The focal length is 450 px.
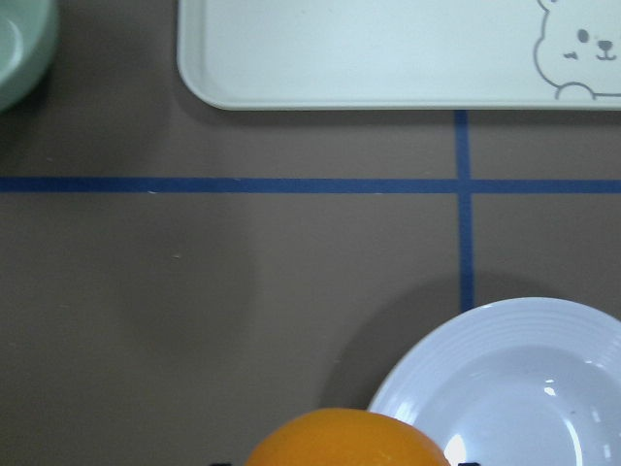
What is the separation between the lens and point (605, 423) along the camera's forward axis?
265mm

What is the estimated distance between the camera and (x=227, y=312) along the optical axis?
27.8cm

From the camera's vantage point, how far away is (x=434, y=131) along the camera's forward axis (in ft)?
0.99

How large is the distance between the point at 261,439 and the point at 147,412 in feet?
0.23

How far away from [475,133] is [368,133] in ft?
0.24

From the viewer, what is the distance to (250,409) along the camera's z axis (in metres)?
0.27

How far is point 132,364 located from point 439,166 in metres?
0.23

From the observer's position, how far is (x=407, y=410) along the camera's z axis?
252mm

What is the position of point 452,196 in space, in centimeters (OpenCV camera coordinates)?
(9.5, -2.6, 30.0)

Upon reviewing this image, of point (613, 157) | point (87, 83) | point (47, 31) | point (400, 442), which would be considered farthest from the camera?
point (613, 157)

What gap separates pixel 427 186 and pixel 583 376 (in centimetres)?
14.7

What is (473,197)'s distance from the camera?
0.30 meters

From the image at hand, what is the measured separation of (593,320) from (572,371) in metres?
0.03

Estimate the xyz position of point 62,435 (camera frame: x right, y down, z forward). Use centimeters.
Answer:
(-14.4, 11.7, 26.1)

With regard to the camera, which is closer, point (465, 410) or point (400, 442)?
point (400, 442)

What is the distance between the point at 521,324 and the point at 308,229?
139 millimetres

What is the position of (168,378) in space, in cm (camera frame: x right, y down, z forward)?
(-8.5, 8.6, 27.0)

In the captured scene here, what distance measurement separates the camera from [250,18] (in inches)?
11.68

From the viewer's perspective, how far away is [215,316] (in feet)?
0.91

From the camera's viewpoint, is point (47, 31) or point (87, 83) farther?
point (87, 83)

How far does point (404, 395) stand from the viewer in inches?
9.90

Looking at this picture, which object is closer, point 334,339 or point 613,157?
point 334,339

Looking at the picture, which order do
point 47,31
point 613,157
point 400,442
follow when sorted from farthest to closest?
1. point 613,157
2. point 47,31
3. point 400,442
